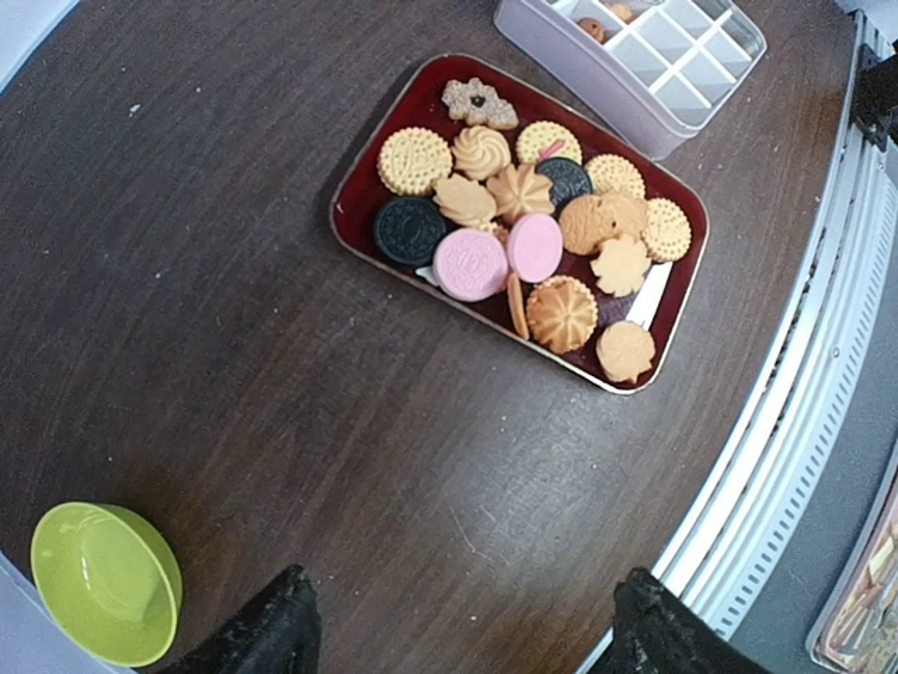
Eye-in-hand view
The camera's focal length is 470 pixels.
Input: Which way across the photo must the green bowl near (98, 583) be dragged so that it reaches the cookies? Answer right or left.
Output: right
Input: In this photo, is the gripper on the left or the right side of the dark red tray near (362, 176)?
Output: right
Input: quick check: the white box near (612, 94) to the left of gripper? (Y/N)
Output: N
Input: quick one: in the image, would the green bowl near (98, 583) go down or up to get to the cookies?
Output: up
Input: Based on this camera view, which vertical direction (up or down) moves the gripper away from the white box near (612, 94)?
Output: down
